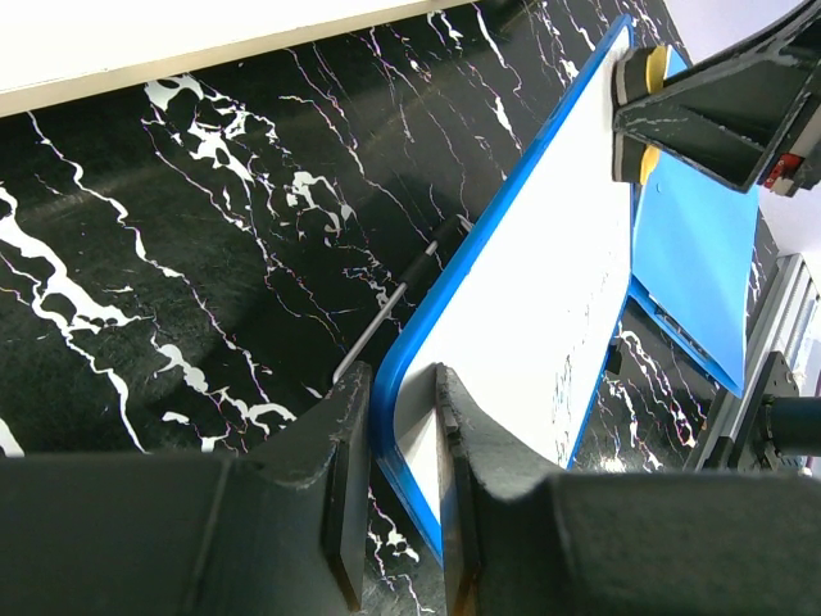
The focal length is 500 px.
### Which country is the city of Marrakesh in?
Morocco

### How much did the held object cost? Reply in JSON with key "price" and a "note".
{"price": null, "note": "The photo can't show the price."}

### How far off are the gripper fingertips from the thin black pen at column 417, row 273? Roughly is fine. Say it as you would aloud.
seven inches

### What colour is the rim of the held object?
Blue

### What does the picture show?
A gripper holds a flat object over a veined, marble-like surface, with another gripper at the right.

